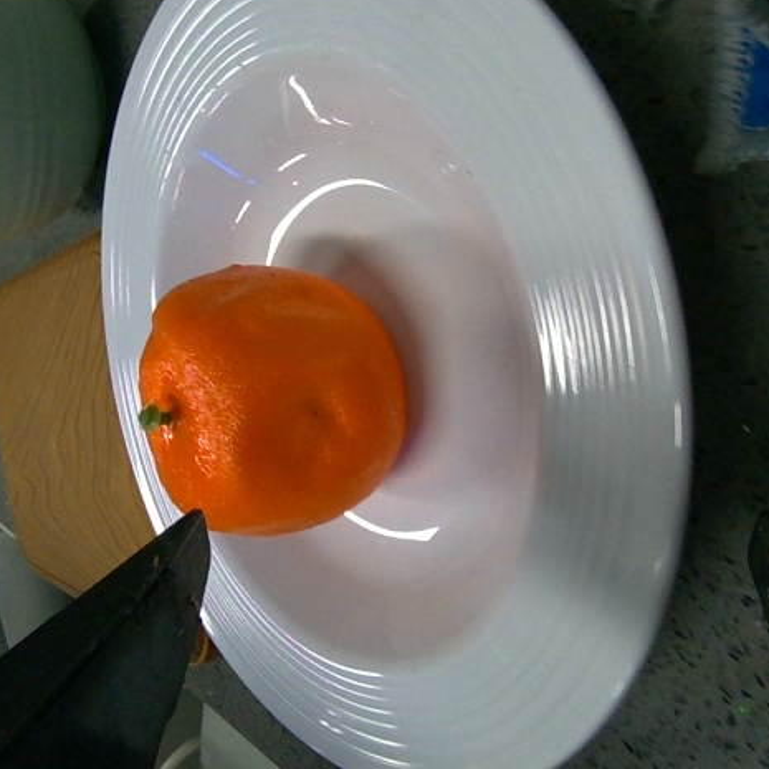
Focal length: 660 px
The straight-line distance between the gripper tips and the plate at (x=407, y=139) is 9.2cm.
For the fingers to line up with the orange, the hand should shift 3.9cm left.
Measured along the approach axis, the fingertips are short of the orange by 5.1cm.
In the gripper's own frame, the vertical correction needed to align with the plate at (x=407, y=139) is 4.2cm up.
